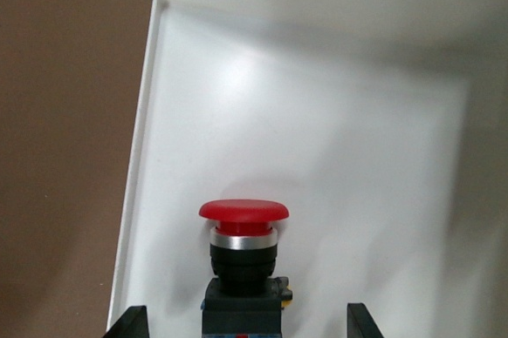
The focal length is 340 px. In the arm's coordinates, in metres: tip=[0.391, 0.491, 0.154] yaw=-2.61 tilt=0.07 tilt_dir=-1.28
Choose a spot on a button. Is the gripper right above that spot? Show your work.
Button: at (243, 286)
Where the gripper would land: (247, 310)
Error right in the image ≈ 0.000 m
Error up in the image ≈ 0.021 m
Image right, in the arm's axes = (cos(yaw), sin(yaw)) = (cos(-2.61), sin(-2.61)) = (-0.862, -0.507)
Image up, in the arm's axes = (-sin(yaw), cos(yaw)) = (0.507, -0.862)
Move = error right · image right + error up · image up = 0.000 · (-0.862, -0.507) + 0.021 · (0.507, -0.862) = (0.011, -0.018) m
New position = tip + move = (0.391, 0.491) + (0.011, -0.018) = (0.402, 0.473) m
Length of the move = √(0.011² + (-0.018)²) = 0.021 m
Lined up (within 0.02 m)? 0.021 ≥ 0.02, so no
